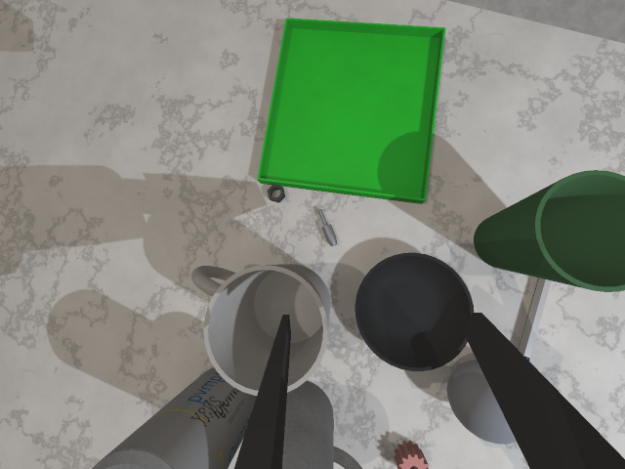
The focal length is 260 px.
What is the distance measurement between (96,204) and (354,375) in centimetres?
32.9

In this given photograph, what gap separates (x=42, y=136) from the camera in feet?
0.990

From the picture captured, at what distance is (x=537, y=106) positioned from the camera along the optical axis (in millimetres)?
257

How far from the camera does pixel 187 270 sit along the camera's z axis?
0.885 ft

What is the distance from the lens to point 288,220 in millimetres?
266

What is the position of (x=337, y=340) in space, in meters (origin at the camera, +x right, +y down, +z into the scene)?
(0.024, 0.103, 0.250)

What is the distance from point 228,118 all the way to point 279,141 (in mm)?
66

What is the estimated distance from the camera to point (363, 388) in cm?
24.3

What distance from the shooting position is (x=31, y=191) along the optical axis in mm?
295

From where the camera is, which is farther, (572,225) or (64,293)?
(64,293)

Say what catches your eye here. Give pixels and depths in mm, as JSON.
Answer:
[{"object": "ball", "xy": [477, 405], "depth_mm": 189}, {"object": "bowl", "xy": [413, 312], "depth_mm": 243}, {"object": "nut", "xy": [272, 190], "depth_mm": 267}, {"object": "plug", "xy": [328, 230], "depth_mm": 252}, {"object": "can", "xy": [188, 430], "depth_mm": 162}, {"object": "mug", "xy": [258, 318], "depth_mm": 254}]

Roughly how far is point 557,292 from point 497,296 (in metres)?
0.052

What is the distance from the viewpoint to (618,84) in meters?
0.253

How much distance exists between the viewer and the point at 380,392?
0.241 m

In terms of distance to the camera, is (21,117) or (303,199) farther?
(21,117)

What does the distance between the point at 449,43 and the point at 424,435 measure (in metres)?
0.388

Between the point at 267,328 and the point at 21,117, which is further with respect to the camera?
the point at 21,117

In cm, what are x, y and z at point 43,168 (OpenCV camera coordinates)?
(-31.0, -7.6, 29.7)
